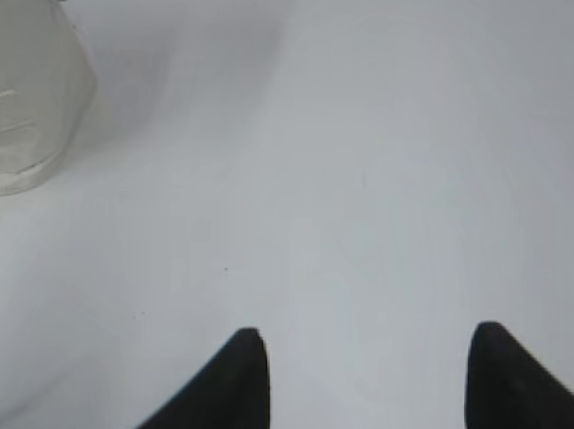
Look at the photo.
Measured from the fingertips in the gripper frame, the bag at (17, 91) lies 8 in left, 0 in up and 11 in forward.
